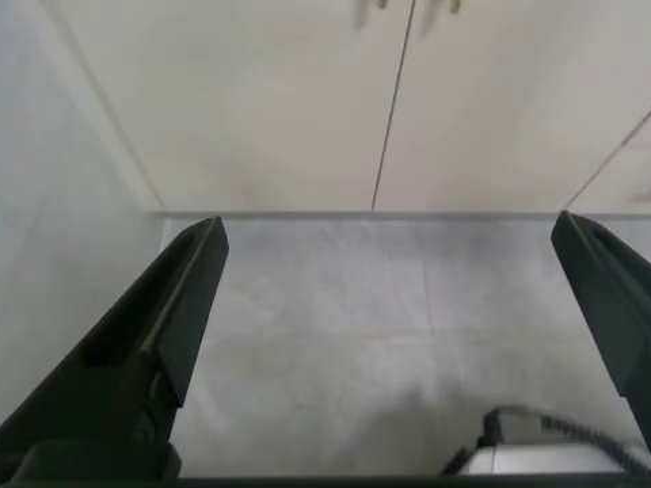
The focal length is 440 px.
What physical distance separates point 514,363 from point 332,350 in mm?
362

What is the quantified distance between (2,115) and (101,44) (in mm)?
143

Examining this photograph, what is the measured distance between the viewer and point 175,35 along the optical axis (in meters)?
0.544

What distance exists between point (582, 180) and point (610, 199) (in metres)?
0.113

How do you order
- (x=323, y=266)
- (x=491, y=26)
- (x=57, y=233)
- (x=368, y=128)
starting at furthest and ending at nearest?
(x=323, y=266), (x=368, y=128), (x=57, y=233), (x=491, y=26)

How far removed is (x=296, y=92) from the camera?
24.38 inches

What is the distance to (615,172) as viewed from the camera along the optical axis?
75.8 centimetres

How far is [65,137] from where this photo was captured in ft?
1.981

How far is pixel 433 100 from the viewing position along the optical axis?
0.626m

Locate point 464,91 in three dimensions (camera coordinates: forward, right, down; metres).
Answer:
(0.607, 0.193, -0.213)

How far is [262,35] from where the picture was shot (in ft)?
1.779

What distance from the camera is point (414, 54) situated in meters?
0.559

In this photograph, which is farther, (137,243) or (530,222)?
(530,222)

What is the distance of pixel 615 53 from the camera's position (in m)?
0.543

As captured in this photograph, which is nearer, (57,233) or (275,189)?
(57,233)

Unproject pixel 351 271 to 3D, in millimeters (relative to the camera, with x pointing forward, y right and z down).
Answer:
(943, 55, 60)

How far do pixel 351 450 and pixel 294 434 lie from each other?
10.6 cm
